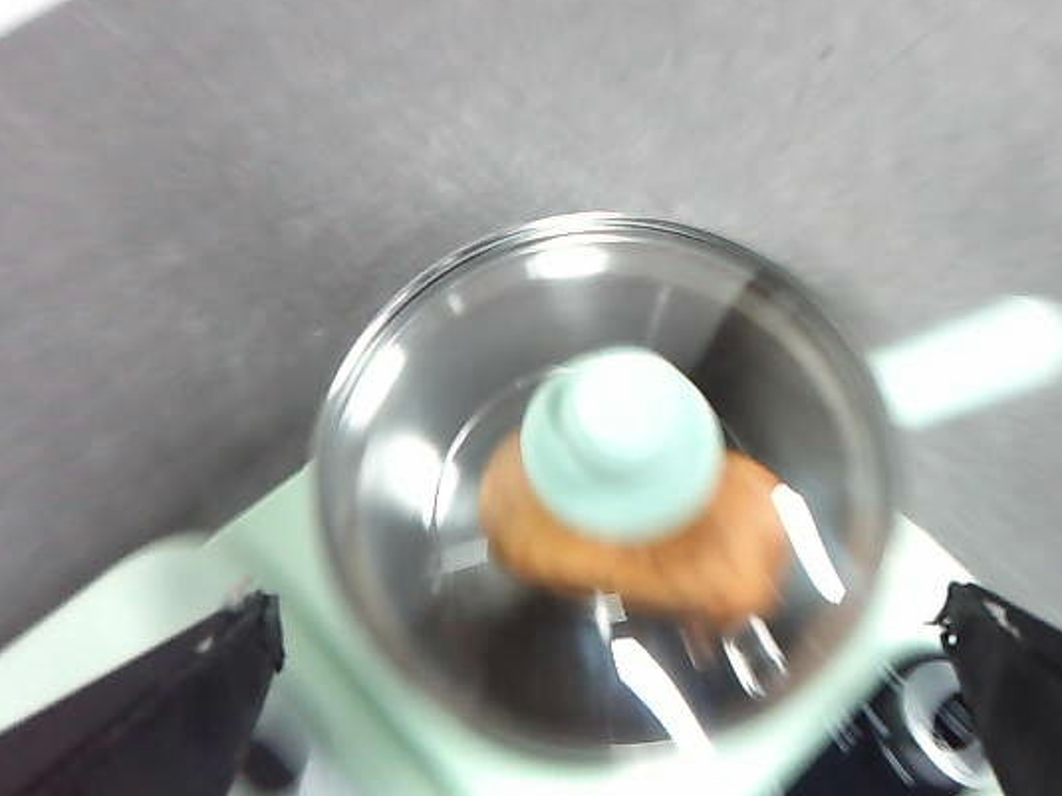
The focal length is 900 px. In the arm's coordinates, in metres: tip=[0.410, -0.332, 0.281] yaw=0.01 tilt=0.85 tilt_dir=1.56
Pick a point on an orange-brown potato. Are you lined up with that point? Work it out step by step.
Orange-brown potato: at (739, 558)
Going straight down, the gripper lands at: (611, 732)
Gap right in the image ≈ 0.034 m
Gap up in the image ≈ 0.044 m
Image right, in the arm's axes = (cos(yaw), sin(yaw)) = (cos(0.01), sin(0.01)) = (1.000, 0.010)
Image up, in the arm's axes = (-sin(yaw), cos(yaw)) = (-0.010, 1.000)
Move = gap right × image right + gap up × image up = 0.034 × (1.000, 0.010) + 0.044 × (-0.010, 1.000) = (0.034, 0.044) m
Target = tip + move = (0.410, -0.332) + (0.034, 0.044) = (0.444, -0.288) m
Distance to move = √(0.034² + 0.044²) = 0.056 m
Lined up (within 0.02 m)? 0.056 ≥ 0.02, so no
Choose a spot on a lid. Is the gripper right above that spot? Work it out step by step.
Lid: at (423, 439)
Going straight down, the gripper lands at: (611, 732)
Gap right in the image ≈ -0.053 m
Gap up in the image ≈ 0.081 m
Image right, in the arm's axes = (cos(yaw), sin(yaw)) = (cos(0.01), sin(0.01)) = (1.000, 0.010)
Image up, in the arm's axes = (-sin(yaw), cos(yaw)) = (-0.010, 1.000)
Move = gap right × image right + gap up × image up = -0.053 × (1.000, 0.010) + 0.081 × (-0.010, 1.000) = (-0.054, 0.080) m
Target = tip + move = (0.410, -0.332) + (-0.054, 0.080) = (0.356, -0.252) m
Distance to move = √((-0.054)² + 0.080²) = 0.097 m
Lined up (within 0.02 m)? 0.097 ≥ 0.02, so no
